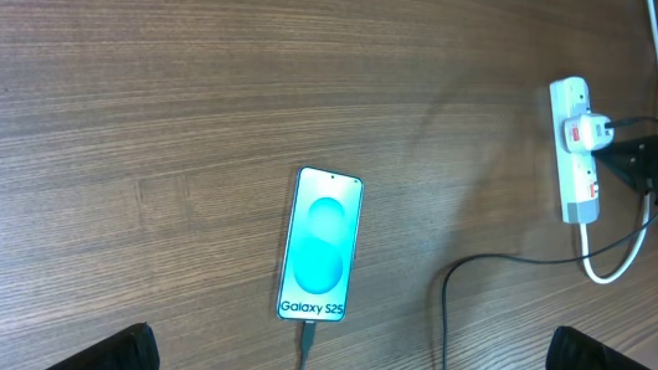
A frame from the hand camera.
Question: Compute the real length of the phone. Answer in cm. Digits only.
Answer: 14.4

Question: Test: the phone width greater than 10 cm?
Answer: No.

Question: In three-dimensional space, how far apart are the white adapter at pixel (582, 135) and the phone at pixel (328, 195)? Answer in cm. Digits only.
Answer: 35.4

